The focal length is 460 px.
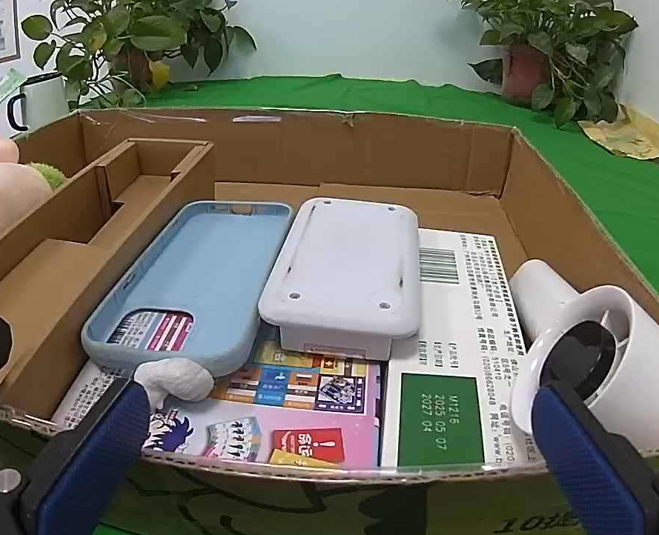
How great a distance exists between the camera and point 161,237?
0.245 m

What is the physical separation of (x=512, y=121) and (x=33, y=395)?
2.699 feet

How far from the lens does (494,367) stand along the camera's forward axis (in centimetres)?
17.2

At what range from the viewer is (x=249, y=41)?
3.332ft

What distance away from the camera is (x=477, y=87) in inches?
40.57

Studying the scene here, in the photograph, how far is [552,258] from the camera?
0.271 m

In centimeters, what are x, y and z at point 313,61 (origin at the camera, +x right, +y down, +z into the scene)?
(-4.0, -50.1, 103.5)

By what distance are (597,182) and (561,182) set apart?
0.301 metres

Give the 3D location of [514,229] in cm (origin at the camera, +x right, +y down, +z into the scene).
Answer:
(14.8, -3.0, 34.7)

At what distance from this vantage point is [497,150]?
380mm

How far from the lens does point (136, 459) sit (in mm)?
99

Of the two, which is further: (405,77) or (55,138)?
(405,77)

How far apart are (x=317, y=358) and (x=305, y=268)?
0.129 feet

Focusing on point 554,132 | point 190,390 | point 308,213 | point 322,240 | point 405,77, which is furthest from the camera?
point 405,77

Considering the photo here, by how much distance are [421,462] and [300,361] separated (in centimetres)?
6.5

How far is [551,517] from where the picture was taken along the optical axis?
10.8cm

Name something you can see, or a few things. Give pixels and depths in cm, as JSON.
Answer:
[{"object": "blue phone case", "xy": [194, 278], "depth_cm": 22.6}, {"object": "cardboard divider", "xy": [53, 270], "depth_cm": 21.0}]

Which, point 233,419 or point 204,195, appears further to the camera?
point 204,195
